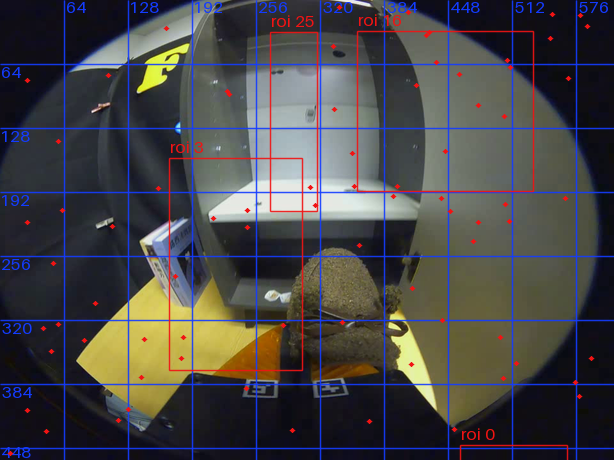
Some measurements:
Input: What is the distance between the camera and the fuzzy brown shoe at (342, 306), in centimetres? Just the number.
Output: 12.2
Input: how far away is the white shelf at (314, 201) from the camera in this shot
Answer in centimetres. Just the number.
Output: 33.6
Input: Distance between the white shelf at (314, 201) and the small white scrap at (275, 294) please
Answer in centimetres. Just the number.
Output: 20.6
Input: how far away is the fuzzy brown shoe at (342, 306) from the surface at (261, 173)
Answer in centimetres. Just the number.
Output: 49.7
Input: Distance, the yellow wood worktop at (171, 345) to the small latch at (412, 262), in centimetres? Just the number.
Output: 55.3
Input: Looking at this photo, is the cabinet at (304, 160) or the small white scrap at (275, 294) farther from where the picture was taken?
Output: cabinet
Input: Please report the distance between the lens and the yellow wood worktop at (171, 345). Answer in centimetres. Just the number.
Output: 34.3
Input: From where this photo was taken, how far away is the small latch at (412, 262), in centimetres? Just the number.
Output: 30.8
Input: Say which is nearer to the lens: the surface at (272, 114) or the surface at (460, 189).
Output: surface at (460, 189)
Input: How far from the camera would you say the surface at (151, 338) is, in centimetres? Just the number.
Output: 34.8
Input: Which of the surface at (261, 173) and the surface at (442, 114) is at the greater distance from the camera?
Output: surface at (261, 173)
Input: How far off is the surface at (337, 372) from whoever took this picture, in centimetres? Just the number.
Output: 7.6
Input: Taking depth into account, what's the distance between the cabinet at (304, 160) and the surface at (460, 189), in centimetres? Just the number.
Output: 40.8
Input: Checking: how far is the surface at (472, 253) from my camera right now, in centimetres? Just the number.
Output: 16.5
